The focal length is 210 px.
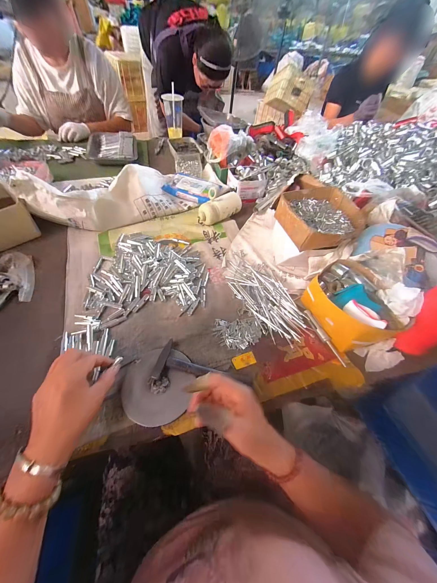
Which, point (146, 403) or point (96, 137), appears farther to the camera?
point (96, 137)

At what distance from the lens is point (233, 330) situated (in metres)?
0.451

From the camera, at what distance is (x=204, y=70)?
1.092 meters

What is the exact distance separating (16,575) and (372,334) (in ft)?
1.804

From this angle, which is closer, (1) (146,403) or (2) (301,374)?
(1) (146,403)

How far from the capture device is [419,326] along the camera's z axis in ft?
1.462

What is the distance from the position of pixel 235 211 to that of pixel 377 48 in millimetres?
1387

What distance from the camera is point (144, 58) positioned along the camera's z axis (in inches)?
53.42

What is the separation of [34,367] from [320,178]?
0.972 m

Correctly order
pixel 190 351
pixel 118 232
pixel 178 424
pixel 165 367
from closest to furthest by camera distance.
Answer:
pixel 178 424 → pixel 165 367 → pixel 190 351 → pixel 118 232

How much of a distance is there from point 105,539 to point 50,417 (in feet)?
1.016

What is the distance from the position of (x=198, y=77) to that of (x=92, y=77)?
0.530 metres

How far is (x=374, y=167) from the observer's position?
25.88 inches

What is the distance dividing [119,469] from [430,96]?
2910 mm

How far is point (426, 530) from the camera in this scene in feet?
2.005

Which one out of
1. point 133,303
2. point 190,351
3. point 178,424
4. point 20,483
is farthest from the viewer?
point 133,303

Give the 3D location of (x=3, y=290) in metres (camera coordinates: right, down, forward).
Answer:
(-0.461, -0.002, 0.450)

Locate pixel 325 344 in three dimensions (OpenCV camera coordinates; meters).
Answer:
(0.225, 0.110, 0.440)

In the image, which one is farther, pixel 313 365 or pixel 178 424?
pixel 313 365

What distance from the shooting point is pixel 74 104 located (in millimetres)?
1008

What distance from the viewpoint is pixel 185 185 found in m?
0.722

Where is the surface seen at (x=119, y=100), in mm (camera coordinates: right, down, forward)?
(-496, -956, 1051)

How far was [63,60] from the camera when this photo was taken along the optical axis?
927 mm
